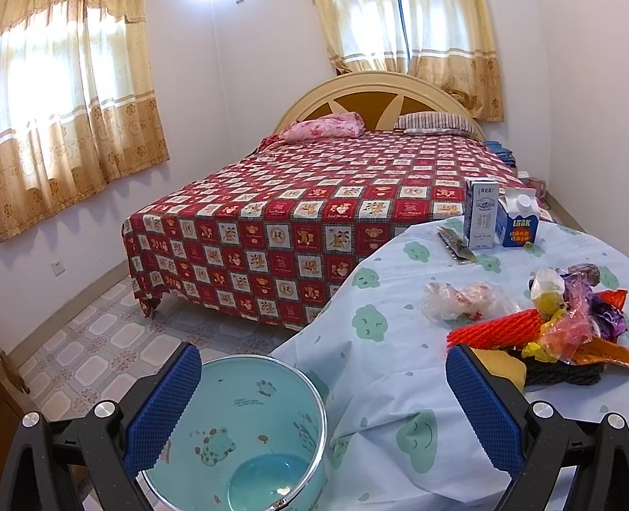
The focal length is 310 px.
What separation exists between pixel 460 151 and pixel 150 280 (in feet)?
5.662

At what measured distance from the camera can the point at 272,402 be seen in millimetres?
399

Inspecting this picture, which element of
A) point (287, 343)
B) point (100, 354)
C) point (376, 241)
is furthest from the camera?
point (100, 354)

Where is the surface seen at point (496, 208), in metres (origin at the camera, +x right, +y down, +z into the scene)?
(0.333, -0.088, 0.489)

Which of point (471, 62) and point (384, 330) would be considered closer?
point (384, 330)

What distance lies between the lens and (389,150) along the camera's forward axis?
63.43 inches

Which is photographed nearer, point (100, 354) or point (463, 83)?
point (100, 354)

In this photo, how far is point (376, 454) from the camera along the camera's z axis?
263 millimetres

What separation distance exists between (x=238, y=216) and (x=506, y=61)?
8.411ft

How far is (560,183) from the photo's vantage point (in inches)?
74.76

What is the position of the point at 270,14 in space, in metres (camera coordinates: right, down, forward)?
(-0.462, -2.403, 2.339)

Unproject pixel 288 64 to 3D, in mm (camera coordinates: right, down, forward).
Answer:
(-265, -1858, 2560)

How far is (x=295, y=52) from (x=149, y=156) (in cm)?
165.9

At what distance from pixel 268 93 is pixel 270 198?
2.302 m

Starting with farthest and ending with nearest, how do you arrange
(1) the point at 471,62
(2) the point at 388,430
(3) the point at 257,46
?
(3) the point at 257,46, (1) the point at 471,62, (2) the point at 388,430

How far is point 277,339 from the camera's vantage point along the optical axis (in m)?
1.282

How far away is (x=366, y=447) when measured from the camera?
0.278 m

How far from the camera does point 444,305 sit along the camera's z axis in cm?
36.1

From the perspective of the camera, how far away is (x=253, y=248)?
39.58 inches

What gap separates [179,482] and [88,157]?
2107 mm

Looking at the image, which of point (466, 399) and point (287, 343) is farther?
point (287, 343)

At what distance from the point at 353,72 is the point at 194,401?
2779mm

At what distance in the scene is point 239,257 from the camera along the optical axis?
3.446 ft
